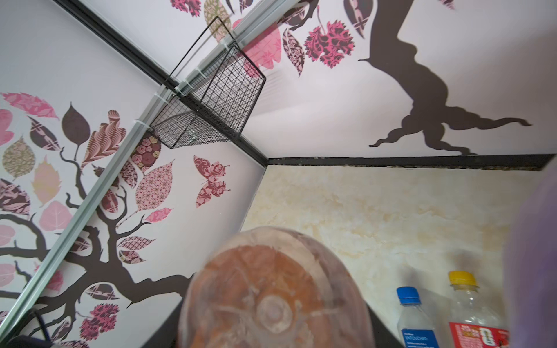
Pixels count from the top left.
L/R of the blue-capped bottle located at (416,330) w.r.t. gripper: right
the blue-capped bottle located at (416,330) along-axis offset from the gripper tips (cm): 8.6
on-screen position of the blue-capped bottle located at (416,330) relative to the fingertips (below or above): below
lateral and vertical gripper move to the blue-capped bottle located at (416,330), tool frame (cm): right by 21.2 and down by 23.7
